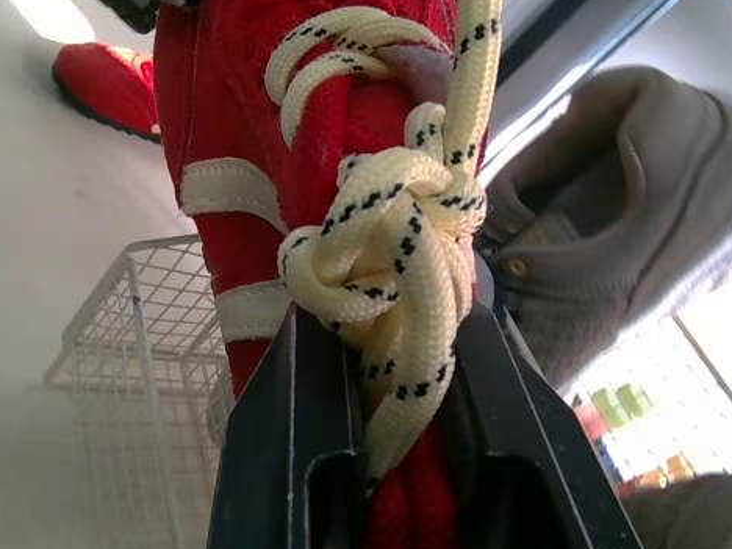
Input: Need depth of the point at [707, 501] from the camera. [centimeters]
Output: Around 20.8 centimeters.
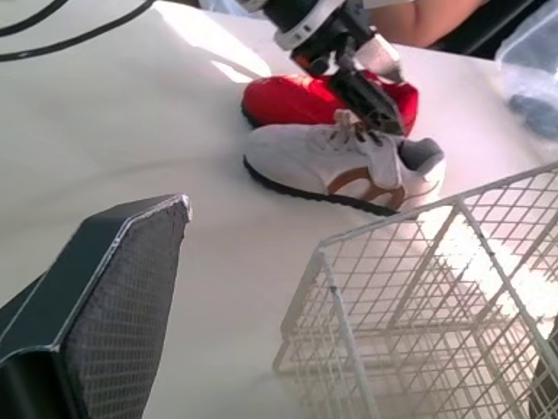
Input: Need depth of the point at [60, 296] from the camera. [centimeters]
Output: Around 6.8 centimeters.
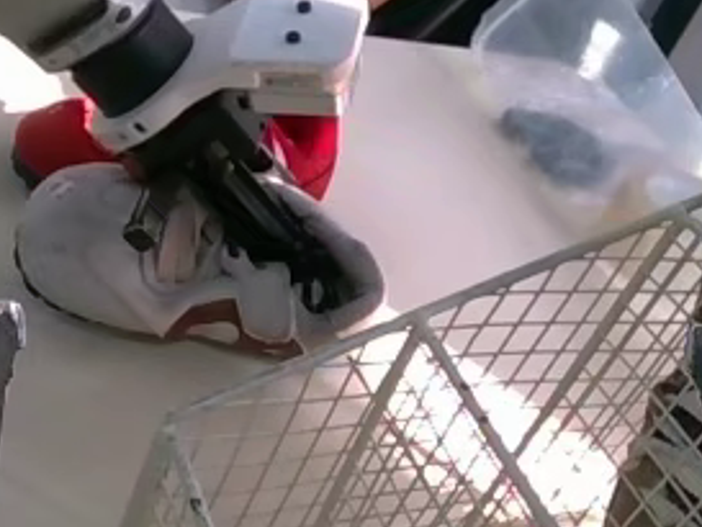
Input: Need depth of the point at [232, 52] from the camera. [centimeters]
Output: Around 36.5 centimeters.
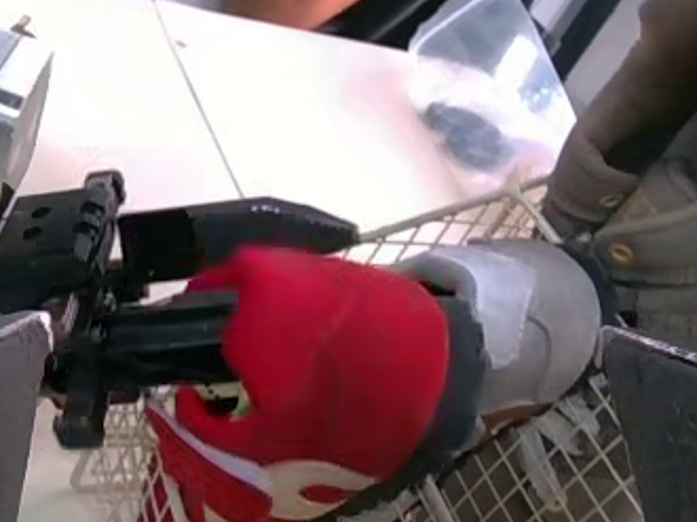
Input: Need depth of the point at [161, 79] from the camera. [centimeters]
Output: Around 59.7 centimeters.
